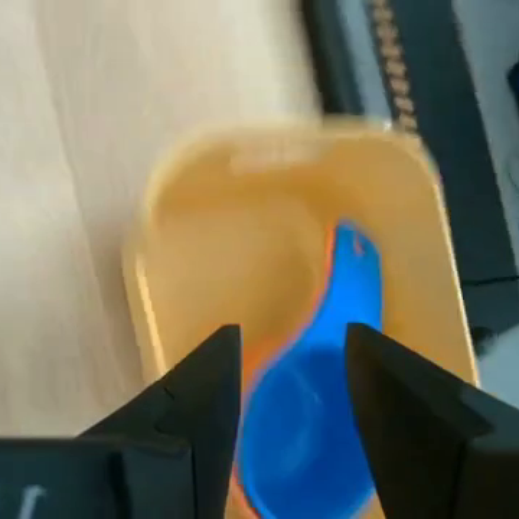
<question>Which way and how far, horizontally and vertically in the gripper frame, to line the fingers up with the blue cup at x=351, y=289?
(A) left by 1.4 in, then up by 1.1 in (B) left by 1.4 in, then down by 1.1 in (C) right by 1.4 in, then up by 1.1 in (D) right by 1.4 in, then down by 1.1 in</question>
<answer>(D)</answer>
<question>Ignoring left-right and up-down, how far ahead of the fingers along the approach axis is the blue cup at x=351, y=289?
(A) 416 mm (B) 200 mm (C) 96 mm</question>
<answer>(C)</answer>
